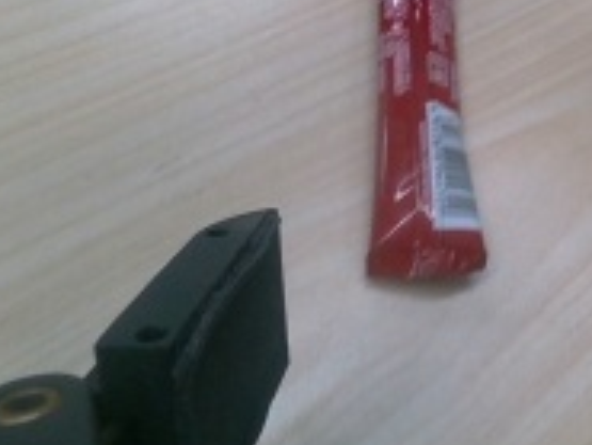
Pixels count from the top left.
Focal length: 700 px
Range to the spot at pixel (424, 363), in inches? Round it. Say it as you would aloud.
six inches
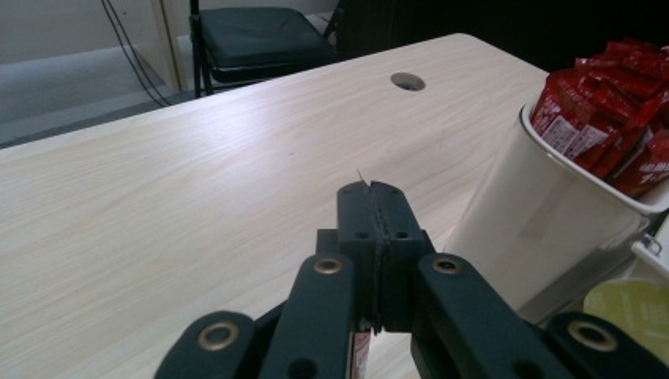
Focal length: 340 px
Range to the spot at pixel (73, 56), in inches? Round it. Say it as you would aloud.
sixty inches
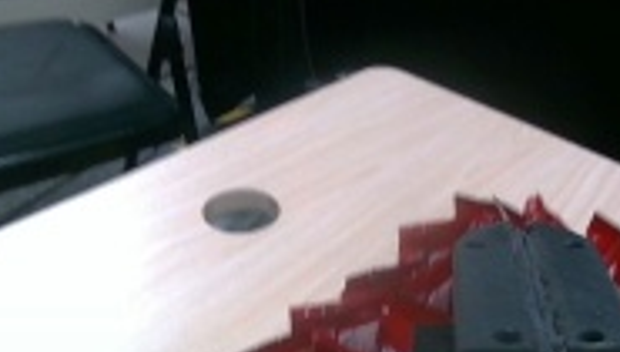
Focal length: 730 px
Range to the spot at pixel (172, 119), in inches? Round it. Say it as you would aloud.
forty-four inches
